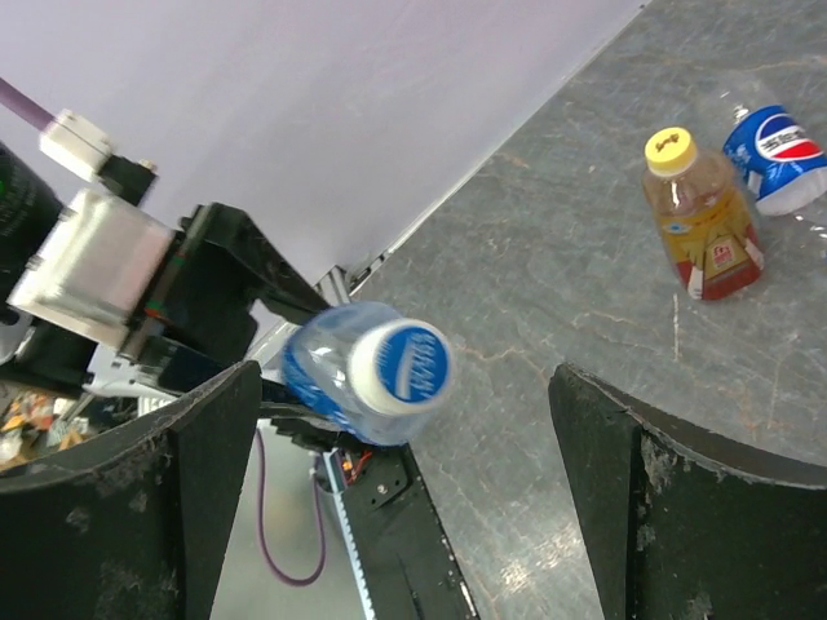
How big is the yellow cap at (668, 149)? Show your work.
Actual size ~ 3.3 cm
Edges: (659, 131), (680, 172)
Size in the image = sqrt((680 - 659)**2 + (172 - 131)**2) = 46 px
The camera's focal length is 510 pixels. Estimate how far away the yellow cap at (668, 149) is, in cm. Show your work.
Depth = focal length * actual size / size in the image = 510 * 3.3 / 46 = 36.6 cm
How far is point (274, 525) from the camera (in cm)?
69.6
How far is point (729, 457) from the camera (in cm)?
7.8
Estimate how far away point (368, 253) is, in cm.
85.7
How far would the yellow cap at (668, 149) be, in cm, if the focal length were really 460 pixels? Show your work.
Depth = focal length * actual size / size in the image = 460 * 3.3 / 46 = 33.0 cm
